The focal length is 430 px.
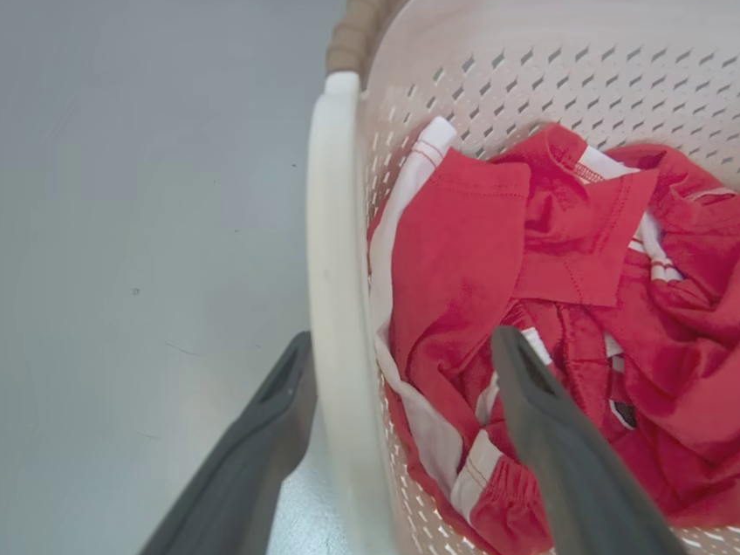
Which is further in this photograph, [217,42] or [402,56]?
[217,42]

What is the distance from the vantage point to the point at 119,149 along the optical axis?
0.903 feet

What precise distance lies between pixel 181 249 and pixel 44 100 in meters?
0.121

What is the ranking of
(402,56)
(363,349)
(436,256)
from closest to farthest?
1. (363,349)
2. (402,56)
3. (436,256)

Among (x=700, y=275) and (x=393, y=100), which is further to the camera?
(x=700, y=275)

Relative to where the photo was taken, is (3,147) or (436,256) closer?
(436,256)

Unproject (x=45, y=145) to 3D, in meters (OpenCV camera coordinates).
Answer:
(-0.188, -0.077, 0.273)

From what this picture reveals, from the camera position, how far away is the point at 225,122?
0.929 feet

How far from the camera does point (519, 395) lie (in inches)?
3.30

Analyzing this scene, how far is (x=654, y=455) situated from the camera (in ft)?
0.711

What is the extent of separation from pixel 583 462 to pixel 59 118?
0.327 m

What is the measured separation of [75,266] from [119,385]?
2.85 inches

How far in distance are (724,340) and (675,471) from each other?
7.4 centimetres

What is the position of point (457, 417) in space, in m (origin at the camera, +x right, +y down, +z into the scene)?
(0.046, 0.073, 0.217)

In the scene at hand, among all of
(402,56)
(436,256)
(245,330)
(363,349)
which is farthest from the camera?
(245,330)

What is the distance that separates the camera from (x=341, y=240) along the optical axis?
3.58 inches

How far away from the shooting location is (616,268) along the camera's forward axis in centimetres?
22.7

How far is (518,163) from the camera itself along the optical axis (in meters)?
0.224

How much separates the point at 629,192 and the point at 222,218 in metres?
0.237

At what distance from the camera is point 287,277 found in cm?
26.6

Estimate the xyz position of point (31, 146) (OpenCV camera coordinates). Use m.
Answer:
(-0.196, -0.076, 0.272)

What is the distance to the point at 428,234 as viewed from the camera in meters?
0.209

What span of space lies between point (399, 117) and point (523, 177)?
3.16 inches
